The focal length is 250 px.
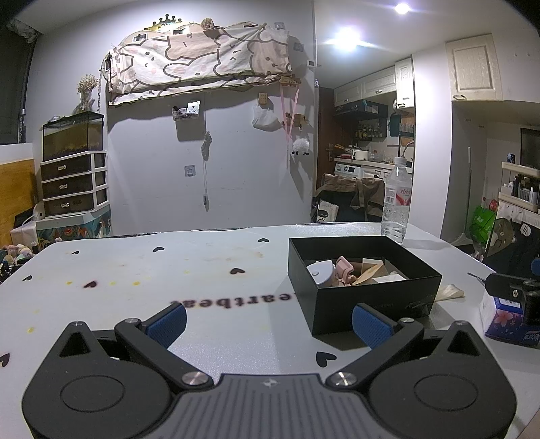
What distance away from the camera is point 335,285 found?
35.6 cm

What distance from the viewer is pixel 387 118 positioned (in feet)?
8.441

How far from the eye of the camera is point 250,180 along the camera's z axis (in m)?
1.269

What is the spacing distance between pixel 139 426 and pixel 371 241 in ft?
1.545

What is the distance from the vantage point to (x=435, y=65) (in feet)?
3.970

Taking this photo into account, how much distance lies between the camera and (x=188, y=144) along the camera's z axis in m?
1.141

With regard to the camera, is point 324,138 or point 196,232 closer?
point 196,232

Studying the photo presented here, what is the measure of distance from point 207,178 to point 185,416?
1.274 metres

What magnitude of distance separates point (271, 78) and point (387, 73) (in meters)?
1.672

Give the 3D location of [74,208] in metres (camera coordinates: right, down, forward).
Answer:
(-0.901, -0.176, 0.904)

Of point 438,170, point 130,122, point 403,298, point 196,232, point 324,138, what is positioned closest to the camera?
point 403,298

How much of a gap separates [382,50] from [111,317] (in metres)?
2.450

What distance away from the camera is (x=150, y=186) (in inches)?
46.23

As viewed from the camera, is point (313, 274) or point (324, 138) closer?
point (313, 274)

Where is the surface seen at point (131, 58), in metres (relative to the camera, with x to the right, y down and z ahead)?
(-0.698, -0.952, 0.865)

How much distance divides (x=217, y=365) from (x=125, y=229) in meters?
1.229

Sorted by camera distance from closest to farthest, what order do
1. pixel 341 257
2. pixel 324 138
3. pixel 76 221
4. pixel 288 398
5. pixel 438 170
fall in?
pixel 288 398 < pixel 341 257 < pixel 76 221 < pixel 438 170 < pixel 324 138

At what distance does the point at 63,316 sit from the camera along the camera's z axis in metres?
0.288

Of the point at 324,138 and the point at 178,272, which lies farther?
the point at 324,138

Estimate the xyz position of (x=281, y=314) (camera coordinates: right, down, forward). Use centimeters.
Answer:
(1.7, 9.3, 34.1)

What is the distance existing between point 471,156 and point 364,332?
205.1cm

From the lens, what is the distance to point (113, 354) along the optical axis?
8.0 centimetres

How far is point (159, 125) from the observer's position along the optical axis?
106.9 centimetres
